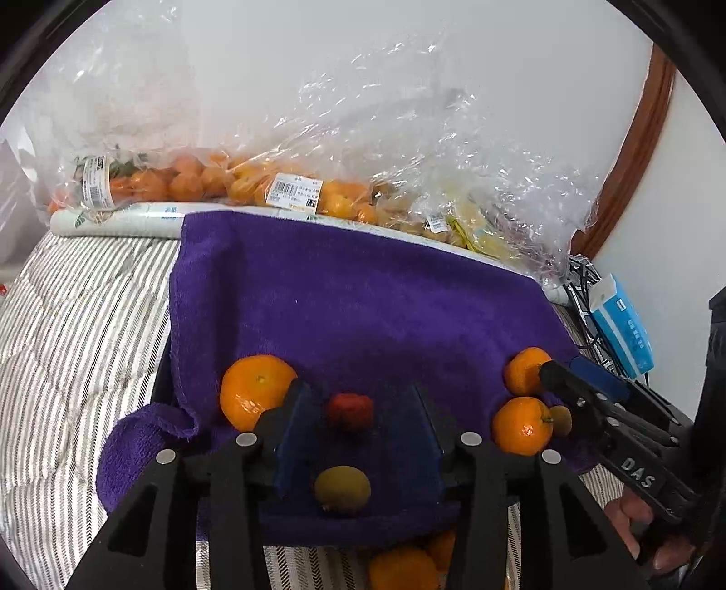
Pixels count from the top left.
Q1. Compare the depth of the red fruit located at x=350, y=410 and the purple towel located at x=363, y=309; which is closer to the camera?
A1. Going with the red fruit.

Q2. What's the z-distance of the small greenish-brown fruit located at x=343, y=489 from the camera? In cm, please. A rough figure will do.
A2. Maybe 11 cm.

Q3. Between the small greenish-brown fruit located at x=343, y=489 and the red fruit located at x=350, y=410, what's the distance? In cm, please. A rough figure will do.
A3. roughly 4 cm

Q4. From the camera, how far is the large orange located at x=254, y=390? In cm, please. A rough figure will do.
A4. The depth is 12 cm.

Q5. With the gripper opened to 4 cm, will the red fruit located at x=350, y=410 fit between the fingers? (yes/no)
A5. yes

